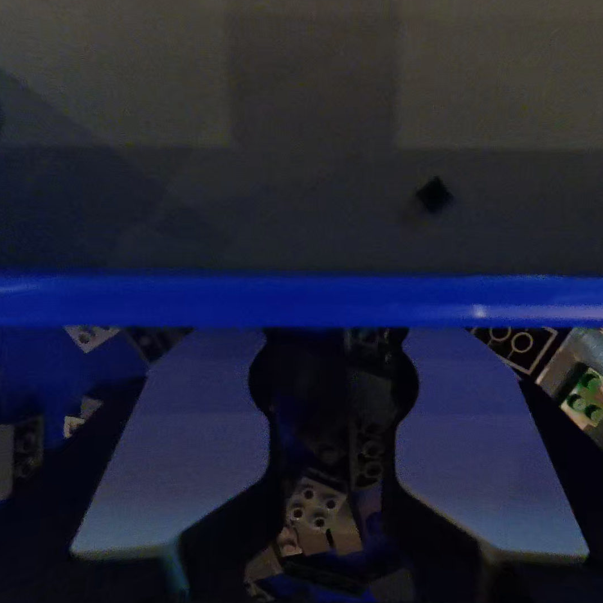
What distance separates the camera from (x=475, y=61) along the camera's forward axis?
13.2 centimetres

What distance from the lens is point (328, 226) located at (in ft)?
0.476

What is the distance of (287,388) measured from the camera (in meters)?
0.151

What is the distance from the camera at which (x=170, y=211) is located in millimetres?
148

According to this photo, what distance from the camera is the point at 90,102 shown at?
0.143m

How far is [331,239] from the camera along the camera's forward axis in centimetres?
14.6

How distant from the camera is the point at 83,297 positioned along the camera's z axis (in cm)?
4.7

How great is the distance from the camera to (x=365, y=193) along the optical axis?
0.466 feet

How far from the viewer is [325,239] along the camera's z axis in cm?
14.6

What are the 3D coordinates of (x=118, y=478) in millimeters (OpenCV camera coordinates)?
(-28, 28, 72)

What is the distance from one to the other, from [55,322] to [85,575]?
0.115ft

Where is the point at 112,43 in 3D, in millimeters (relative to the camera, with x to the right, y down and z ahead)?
(-52, -72, 139)

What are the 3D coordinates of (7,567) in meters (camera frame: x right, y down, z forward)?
(-0.038, 0.035, 0.061)
